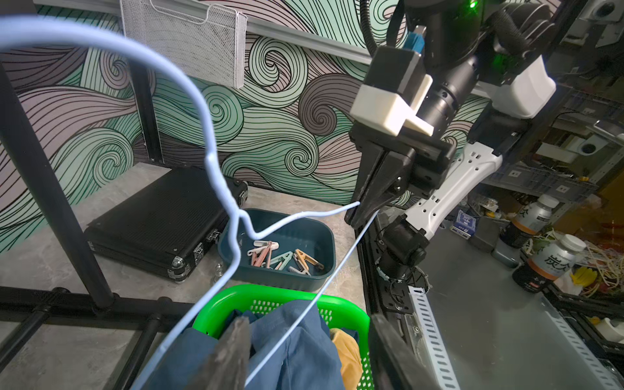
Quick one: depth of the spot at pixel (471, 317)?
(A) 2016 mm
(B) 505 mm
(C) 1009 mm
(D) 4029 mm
(B)
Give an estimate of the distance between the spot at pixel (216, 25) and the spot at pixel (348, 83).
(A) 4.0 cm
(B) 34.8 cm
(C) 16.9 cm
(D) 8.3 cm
(B)
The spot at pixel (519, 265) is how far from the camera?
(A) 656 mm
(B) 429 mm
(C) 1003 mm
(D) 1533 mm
(A)
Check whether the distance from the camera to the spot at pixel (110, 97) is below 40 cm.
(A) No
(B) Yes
(A)
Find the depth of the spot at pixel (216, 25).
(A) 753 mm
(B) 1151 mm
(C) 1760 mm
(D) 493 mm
(D)
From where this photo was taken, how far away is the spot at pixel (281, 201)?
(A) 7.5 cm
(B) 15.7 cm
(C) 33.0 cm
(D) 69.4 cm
(D)
